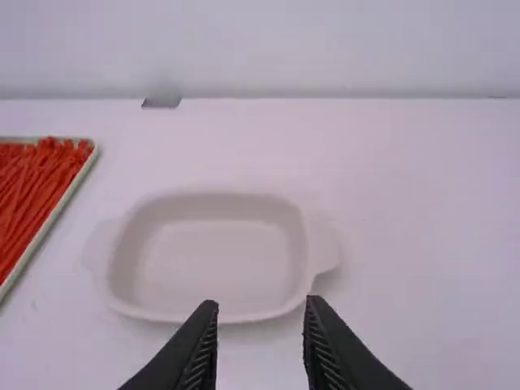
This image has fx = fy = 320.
(1) Is the shallow white plastic dish at pixel (248, 249) on the left or right of the gripper as seen in the photo?
Options: left | right
Solution: left
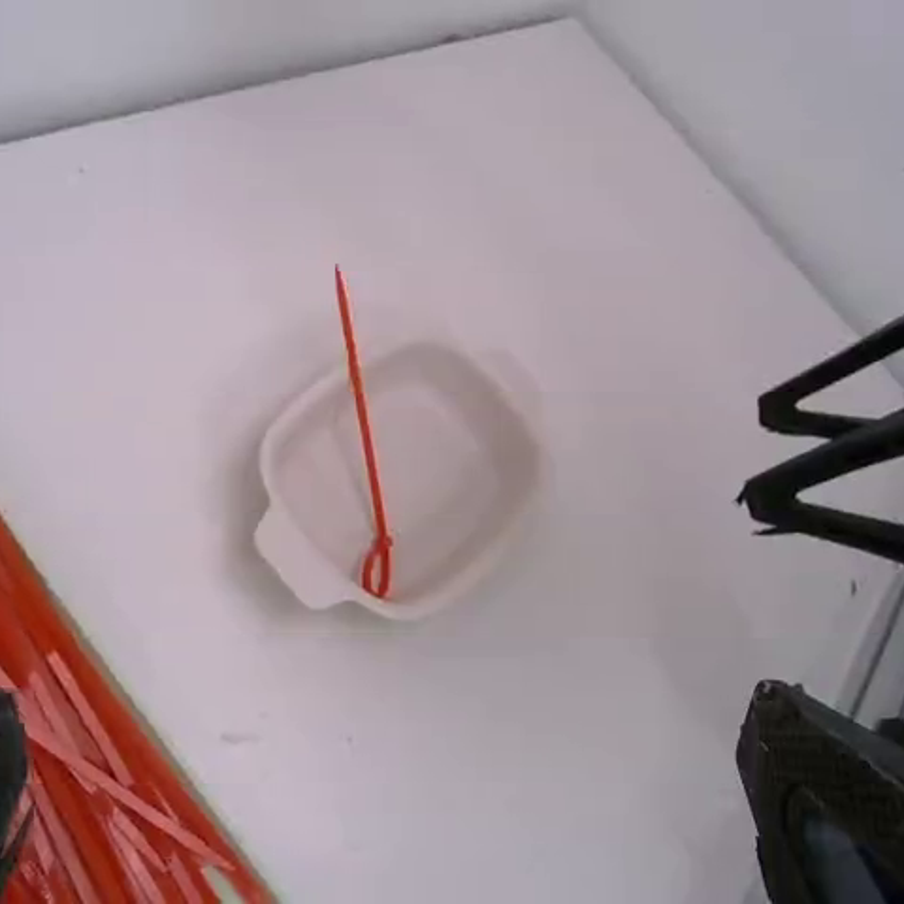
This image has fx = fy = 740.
(2) Is the shallow white plastic dish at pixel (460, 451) on the left or right of the gripper as seen in the photo?
Options: left | right
Solution: right
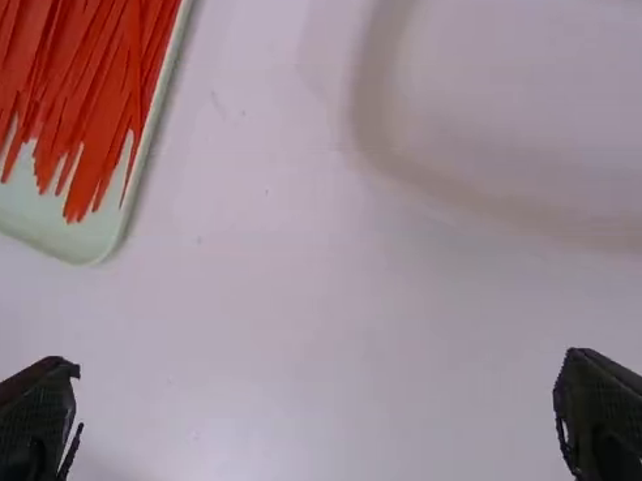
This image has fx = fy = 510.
(3) Is the shallow white plastic dish at pixel (13, 207) on the left or right of the gripper as seen in the photo?
Options: right | left
Solution: left
